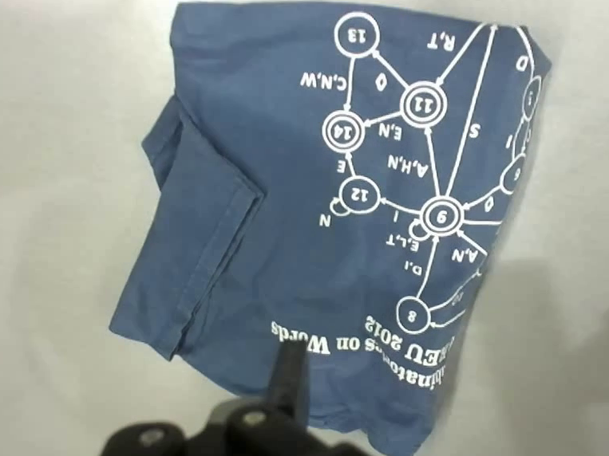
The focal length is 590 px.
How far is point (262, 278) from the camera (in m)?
0.44
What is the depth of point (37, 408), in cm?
57.1
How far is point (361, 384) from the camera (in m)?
0.48
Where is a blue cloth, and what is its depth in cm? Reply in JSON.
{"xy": [335, 144], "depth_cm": 39.6}
